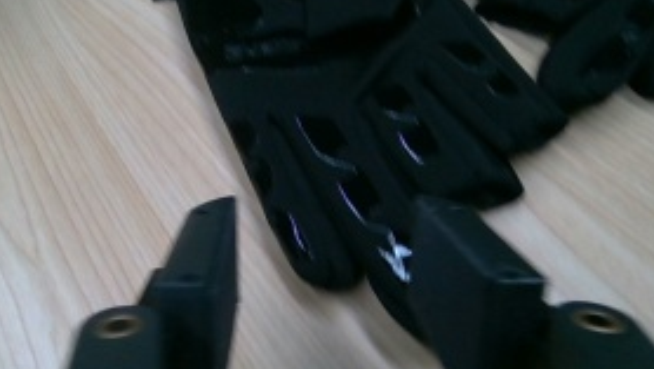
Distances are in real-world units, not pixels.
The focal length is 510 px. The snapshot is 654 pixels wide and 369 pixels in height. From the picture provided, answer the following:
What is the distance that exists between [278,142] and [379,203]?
0.119 feet

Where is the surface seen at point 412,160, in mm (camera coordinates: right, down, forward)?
(24, -6, 147)

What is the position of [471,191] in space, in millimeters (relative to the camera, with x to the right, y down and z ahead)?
(41, 2, 150)

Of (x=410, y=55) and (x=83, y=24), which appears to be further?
(x=83, y=24)

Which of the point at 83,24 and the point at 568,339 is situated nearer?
the point at 568,339

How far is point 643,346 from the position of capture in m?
0.065

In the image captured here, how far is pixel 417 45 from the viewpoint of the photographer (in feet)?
0.551

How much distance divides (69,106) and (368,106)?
0.109m

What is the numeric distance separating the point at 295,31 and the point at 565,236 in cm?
10.9

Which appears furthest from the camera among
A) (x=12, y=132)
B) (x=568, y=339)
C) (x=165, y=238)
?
(x=12, y=132)

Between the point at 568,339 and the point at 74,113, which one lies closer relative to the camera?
the point at 568,339

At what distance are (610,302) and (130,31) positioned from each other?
0.191 m

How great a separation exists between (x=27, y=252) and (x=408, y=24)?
0.465 feet

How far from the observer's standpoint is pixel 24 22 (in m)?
0.206

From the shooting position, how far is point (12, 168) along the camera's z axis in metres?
0.164

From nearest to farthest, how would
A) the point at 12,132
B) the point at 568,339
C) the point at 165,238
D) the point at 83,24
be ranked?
the point at 568,339 < the point at 165,238 < the point at 12,132 < the point at 83,24

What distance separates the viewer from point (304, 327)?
0.453 feet

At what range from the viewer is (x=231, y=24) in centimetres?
18.5

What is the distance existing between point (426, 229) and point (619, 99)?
0.426ft

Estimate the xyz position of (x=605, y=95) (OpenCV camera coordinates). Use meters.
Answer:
(0.085, -0.027, 0.166)

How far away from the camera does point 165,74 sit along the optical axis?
0.620ft

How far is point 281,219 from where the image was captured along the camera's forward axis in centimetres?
14.3

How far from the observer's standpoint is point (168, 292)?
0.069 m
